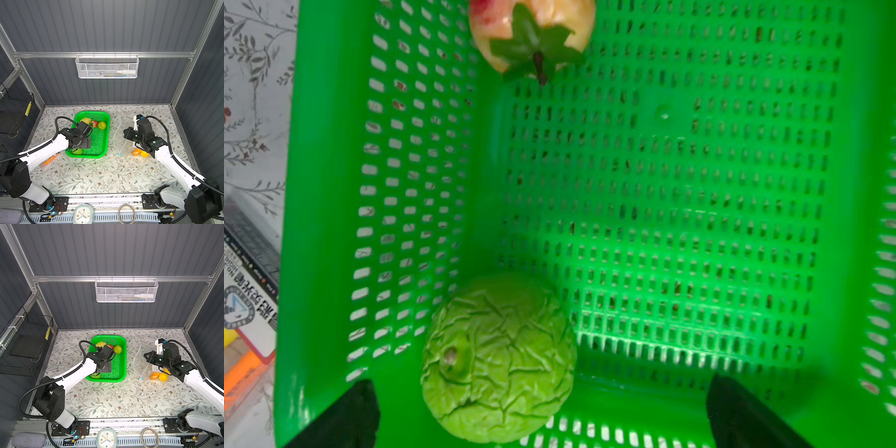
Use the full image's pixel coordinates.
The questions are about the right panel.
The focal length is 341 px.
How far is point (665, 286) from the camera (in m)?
0.190
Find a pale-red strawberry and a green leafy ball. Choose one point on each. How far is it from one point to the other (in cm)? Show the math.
Pale-red strawberry: at (530, 0), depth ≈ 14.5 cm
Green leafy ball: at (499, 357), depth ≈ 13.6 cm
Offset in the image plane ≈ 13.9 cm
Depth offset = 14.5 − 13.6 = 0.9 cm
Total distance = √(offset in the image plane² + depth offset²) = √(13.9² + 0.9²) = 13.9 cm
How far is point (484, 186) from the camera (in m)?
0.195
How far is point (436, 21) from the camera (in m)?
0.154
